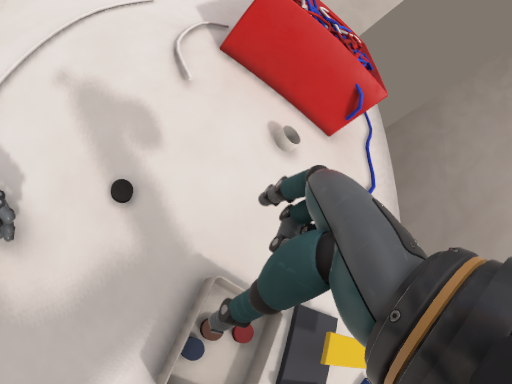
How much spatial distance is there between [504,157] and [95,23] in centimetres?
293.6

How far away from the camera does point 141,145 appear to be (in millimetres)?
361

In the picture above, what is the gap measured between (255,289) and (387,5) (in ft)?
9.773

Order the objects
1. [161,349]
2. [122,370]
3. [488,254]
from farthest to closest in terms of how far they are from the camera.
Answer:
1. [488,254]
2. [161,349]
3. [122,370]

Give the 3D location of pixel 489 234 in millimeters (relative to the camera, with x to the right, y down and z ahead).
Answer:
(1945, 354, 1336)

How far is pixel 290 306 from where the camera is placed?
0.357 feet

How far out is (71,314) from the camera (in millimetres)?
209

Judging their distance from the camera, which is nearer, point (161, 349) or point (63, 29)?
point (161, 349)

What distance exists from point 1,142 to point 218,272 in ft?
1.316

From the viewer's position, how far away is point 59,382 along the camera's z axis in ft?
0.515

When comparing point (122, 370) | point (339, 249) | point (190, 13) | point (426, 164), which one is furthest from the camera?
point (426, 164)

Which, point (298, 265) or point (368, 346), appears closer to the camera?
point (368, 346)

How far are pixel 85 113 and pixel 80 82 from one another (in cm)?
7.7

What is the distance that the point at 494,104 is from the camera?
1675 millimetres

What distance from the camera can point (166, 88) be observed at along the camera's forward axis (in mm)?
438

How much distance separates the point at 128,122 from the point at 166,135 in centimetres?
7.2

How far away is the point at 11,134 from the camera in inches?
8.86

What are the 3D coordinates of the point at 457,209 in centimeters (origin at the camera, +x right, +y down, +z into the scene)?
(190.3, 16.5, 173.9)

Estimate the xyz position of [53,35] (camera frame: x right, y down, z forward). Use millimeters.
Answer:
(-421, -326, 303)

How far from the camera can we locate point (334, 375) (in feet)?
1.275

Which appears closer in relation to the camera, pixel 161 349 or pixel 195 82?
pixel 161 349

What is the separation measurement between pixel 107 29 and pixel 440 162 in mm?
2979

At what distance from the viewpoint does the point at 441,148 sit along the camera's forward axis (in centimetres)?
221.8
